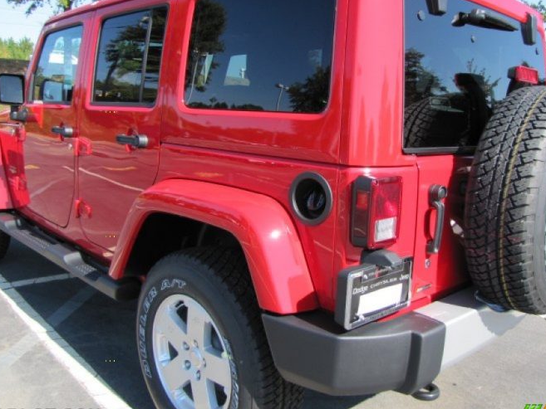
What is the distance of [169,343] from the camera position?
7.94ft

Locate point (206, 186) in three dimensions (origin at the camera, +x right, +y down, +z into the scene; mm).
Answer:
(-286, -79, 2240)

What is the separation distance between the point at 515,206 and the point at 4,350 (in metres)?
3.04

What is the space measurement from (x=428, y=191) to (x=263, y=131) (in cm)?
69

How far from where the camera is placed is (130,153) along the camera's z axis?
2.72 m

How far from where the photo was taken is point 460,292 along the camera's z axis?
231 cm

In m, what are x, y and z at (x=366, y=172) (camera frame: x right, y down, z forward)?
(0.32, -0.11, 1.81)

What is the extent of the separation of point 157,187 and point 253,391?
99 cm

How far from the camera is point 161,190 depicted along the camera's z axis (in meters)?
2.32

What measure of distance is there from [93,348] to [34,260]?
2.08 meters

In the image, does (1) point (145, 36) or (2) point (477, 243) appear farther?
(1) point (145, 36)

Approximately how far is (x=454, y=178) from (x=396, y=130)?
0.46m

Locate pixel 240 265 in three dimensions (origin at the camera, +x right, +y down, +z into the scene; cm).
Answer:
(-13, 25, 213)

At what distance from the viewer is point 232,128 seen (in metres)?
2.19

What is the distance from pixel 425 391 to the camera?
7.40 feet

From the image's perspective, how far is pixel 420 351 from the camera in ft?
6.04

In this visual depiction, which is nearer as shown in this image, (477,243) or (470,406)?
(477,243)

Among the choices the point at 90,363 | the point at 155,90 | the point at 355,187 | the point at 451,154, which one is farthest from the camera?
the point at 90,363

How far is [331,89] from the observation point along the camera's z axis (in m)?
1.87

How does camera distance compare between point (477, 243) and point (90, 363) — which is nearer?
point (477, 243)

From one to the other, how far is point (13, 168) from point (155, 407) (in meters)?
2.54

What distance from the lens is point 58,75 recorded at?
3645 mm

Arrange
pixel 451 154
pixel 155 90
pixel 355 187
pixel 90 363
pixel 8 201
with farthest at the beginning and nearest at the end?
pixel 8 201, pixel 90 363, pixel 155 90, pixel 451 154, pixel 355 187
